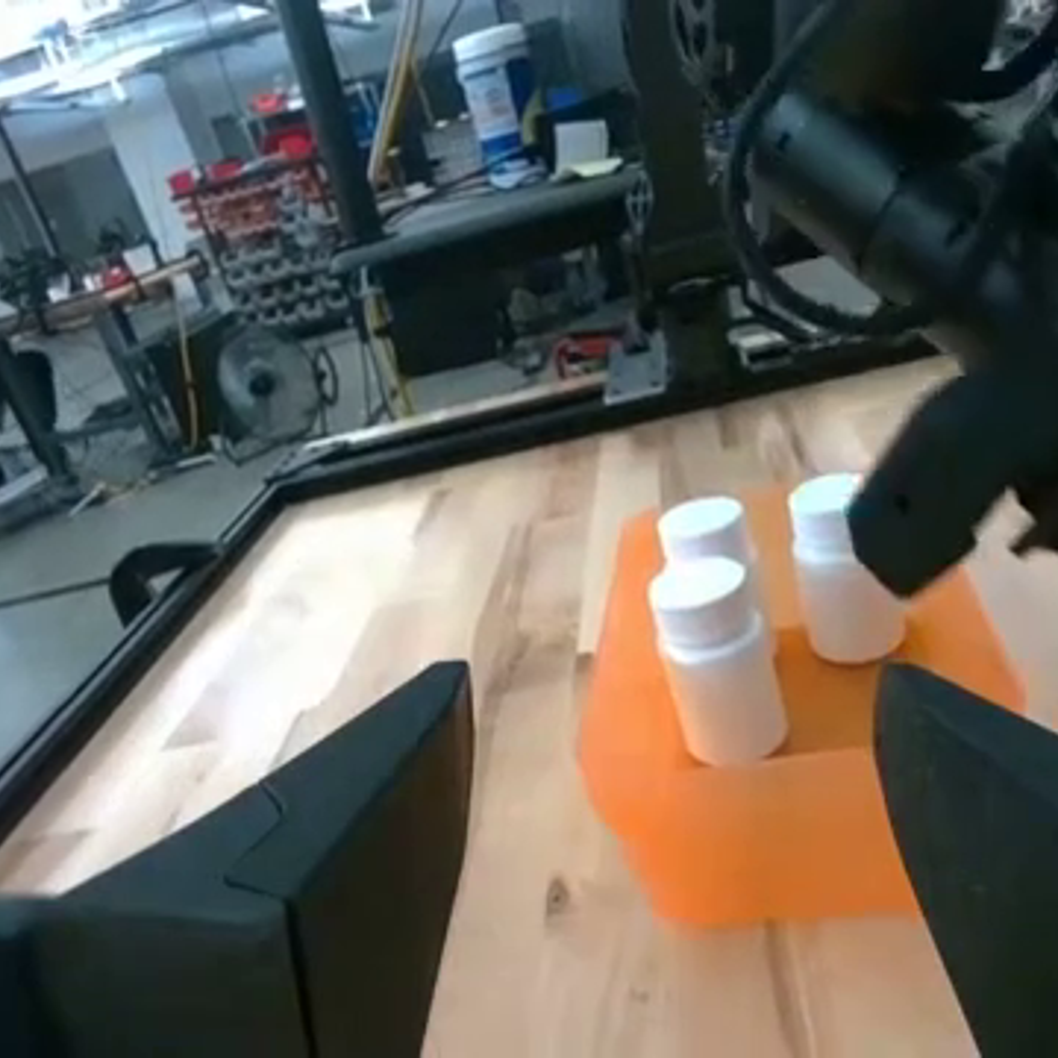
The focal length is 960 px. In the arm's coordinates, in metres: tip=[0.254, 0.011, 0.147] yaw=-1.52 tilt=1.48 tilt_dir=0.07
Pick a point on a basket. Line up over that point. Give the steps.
Basket: pixel (774, 830)
Spot straight below the gripper: below the picture
Gap right in the picture: about 0.009 m
Gap up in the picture: about 0.121 m
Picture right, in the arm's axes = (cos(yaw), sin(yaw)) = (cos(-1.52), sin(-1.52)) = (0.051, -0.999)
Picture up, in the arm's axes = (-sin(yaw), cos(yaw)) = (0.999, 0.051)
Move = gap right * picture right + gap up * picture up = 0.009 * (0.051, -0.999) + 0.121 * (0.999, 0.051) = (0.121, -0.003) m
Target = tip + move = (0.254, 0.011) + (0.121, -0.003) = (0.375, 0.008) m
Length of the move = sqrt(0.121^2 + (-0.003)^2) = 0.121 m
Lined up to begin with (within 0.02 m)? 0.121 >= 0.02, so no
